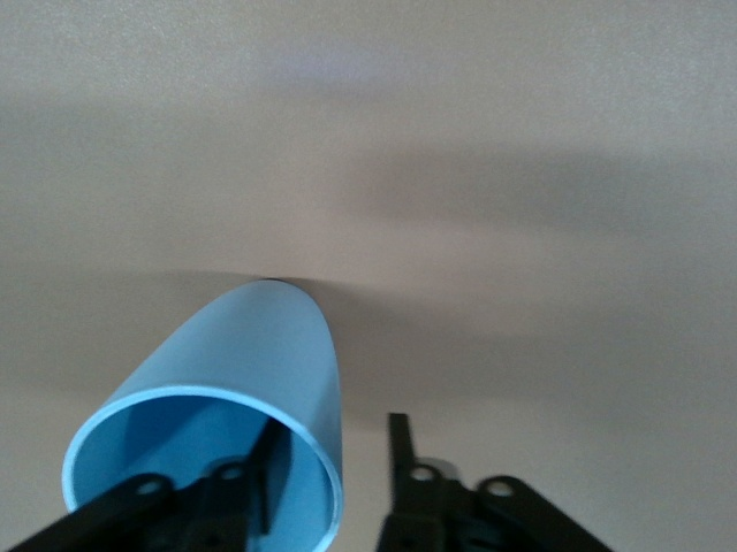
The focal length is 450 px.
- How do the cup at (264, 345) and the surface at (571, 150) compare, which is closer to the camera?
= cup at (264, 345)
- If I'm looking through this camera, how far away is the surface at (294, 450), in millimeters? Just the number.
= 168
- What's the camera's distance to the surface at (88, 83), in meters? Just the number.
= 0.182
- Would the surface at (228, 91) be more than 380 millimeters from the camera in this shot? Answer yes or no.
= No.
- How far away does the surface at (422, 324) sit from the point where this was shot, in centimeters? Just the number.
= 22.2
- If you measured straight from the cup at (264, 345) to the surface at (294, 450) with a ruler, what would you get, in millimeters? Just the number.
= 53
